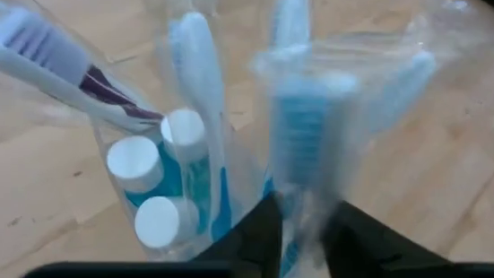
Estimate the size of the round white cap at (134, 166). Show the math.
Real size: about 2.7 cm
Edge pixels: (127, 138), (141, 192)
Apparent size = sqrt((141 - 127)^2 + (192 - 138)^2) = 56 px
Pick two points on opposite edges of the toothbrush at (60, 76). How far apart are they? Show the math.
Real size: about 1.6 cm
Edge pixels: (50, 96), (76, 45)
Apparent size = sqrt((76 - 50)^2 + (96 - 45)^2) = 57 px
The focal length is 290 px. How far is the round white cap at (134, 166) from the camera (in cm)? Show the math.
Distance from the camera = focal length * real size / apparent size = 290 * 2.7 / 56 = 14.0 cm
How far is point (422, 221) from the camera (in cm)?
25.2
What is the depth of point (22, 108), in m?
0.241
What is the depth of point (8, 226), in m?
0.195
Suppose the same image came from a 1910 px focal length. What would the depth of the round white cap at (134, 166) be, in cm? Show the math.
Distance from the camera = focal length * real size / apparent size = 1910 * 2.7 / 56 = 92.1 cm
